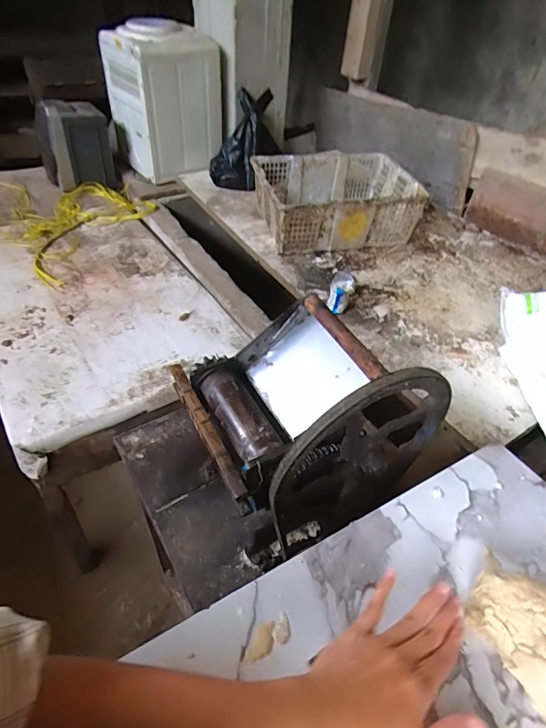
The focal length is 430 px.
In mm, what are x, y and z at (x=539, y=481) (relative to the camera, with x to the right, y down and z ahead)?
(324, 142, 518)

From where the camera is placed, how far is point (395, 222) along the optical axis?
1.295 m

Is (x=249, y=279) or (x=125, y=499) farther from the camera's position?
(x=249, y=279)

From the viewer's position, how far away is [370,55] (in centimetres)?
164.8

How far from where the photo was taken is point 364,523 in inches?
18.24

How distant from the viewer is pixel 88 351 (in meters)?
0.971

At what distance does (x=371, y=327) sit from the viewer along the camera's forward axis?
3.478 feet

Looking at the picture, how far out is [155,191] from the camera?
1.555m

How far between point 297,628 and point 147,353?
715mm

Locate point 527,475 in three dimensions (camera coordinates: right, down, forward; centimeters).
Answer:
(31.2, 13.7, 52.4)

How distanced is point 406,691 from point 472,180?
5.157 feet

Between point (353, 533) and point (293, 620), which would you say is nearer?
point (293, 620)

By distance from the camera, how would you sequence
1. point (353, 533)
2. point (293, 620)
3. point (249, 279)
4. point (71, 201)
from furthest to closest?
1. point (249, 279)
2. point (71, 201)
3. point (353, 533)
4. point (293, 620)

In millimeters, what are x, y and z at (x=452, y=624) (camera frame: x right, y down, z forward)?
(149, 216, 354)

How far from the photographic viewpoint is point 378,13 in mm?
1596

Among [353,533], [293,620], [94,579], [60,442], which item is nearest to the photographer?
[293,620]

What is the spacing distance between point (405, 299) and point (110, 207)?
3.455ft

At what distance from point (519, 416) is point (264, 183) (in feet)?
3.027

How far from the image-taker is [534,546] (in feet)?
1.486

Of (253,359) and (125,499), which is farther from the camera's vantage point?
(125,499)

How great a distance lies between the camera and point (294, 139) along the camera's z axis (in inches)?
75.78

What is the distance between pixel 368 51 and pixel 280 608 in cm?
192.6

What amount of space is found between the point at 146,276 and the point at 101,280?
0.122 meters
